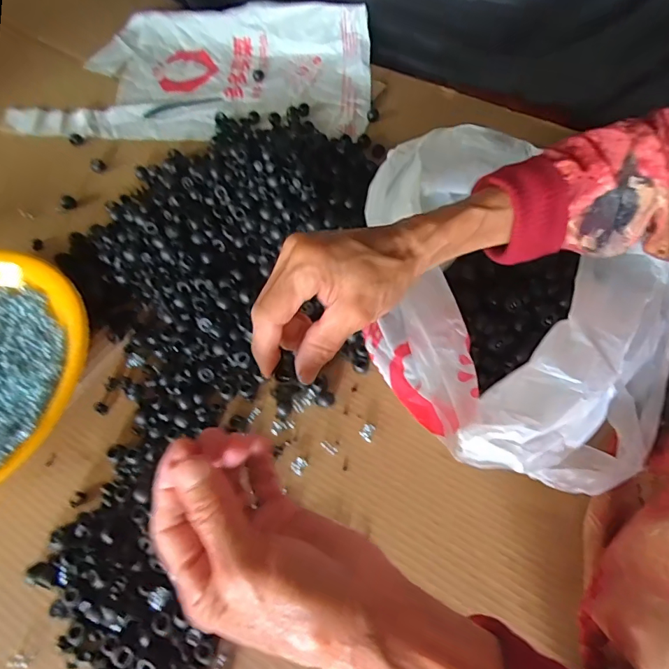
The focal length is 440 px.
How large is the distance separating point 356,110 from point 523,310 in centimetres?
36.6

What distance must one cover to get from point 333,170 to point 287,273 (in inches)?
10.81

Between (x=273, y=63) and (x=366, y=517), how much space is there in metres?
0.598

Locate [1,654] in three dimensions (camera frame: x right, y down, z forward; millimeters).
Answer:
(-232, 223, 314)

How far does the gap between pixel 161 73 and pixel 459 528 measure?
2.180 feet

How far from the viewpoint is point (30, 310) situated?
1.339ft

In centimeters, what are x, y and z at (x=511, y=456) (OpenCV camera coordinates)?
(9.9, 6.8, 24.3)

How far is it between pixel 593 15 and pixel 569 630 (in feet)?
1.894

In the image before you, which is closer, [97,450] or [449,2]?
[97,450]

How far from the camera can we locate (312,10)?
1.915ft

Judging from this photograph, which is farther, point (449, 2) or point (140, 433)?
point (449, 2)

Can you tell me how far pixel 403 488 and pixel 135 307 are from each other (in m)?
0.299

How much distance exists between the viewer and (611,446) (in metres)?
0.350

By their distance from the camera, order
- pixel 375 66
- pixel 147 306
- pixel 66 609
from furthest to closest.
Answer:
pixel 375 66, pixel 147 306, pixel 66 609

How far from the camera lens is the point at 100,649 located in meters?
0.308

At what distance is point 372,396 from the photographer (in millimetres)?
392

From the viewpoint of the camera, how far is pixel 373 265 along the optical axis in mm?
244

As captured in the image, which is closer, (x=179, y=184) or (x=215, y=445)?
(x=215, y=445)

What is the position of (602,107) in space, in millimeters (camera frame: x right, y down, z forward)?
(304, -257, 482)

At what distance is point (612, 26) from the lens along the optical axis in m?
0.446

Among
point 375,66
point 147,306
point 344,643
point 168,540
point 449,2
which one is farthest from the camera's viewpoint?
point 375,66

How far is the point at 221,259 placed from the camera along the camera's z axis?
0.422 metres

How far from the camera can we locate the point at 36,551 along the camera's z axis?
0.338 meters
